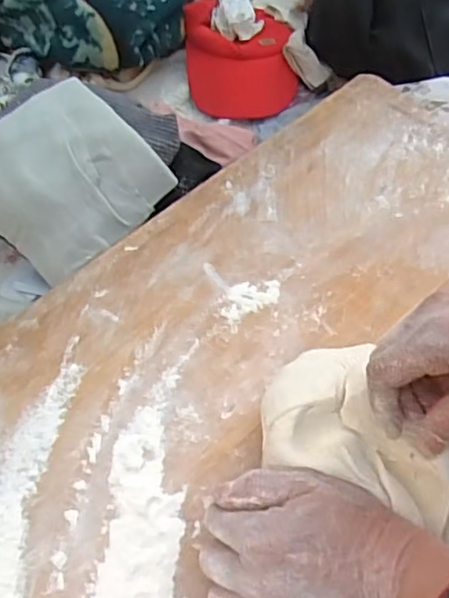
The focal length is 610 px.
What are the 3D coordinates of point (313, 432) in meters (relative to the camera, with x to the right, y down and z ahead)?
(0.053, 0.079, 0.391)

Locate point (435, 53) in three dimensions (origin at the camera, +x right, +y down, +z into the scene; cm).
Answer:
(27.1, -31.7, 77.7)

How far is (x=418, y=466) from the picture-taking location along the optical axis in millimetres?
368

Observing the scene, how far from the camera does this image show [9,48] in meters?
0.870

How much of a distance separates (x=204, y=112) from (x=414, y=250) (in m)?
0.534

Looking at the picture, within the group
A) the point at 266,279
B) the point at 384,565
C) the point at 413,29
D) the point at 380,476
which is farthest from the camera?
the point at 413,29

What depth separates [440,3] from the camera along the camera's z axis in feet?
2.657

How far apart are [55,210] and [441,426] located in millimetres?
479

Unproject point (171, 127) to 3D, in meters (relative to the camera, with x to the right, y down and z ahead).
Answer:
(-0.061, -0.199, 0.689)

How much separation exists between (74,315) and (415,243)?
27.1cm

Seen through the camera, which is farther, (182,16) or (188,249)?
(182,16)

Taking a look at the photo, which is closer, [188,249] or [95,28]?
[188,249]

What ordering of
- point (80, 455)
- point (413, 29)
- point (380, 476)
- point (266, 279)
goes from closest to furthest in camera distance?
point (380, 476) < point (80, 455) < point (266, 279) < point (413, 29)

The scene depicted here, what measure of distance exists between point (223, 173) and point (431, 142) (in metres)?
0.182

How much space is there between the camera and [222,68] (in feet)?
3.007

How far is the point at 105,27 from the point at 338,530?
739 millimetres

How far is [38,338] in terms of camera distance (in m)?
0.452

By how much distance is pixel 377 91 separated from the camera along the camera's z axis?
1.848ft

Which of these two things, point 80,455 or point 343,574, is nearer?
point 343,574

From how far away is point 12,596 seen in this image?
0.382 m

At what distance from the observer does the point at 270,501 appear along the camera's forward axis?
0.361m

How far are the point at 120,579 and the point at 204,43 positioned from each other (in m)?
0.763

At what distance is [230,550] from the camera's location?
36.4cm
